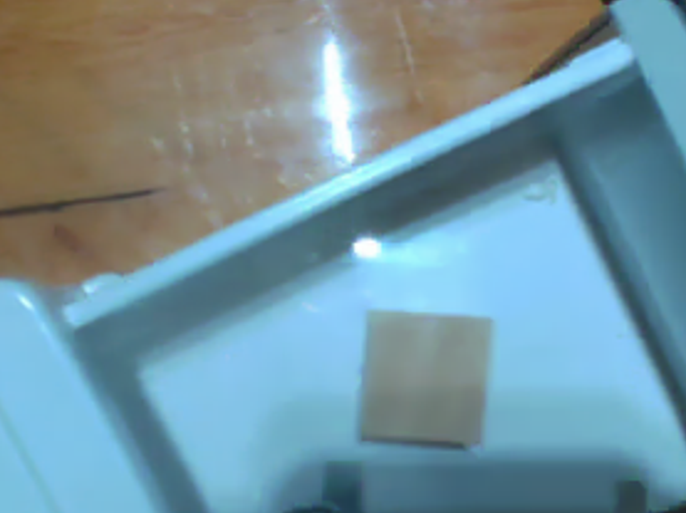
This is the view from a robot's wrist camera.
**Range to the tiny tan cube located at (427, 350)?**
Looks like 12.6 in.

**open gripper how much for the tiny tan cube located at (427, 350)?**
Approximately 1.3 in.

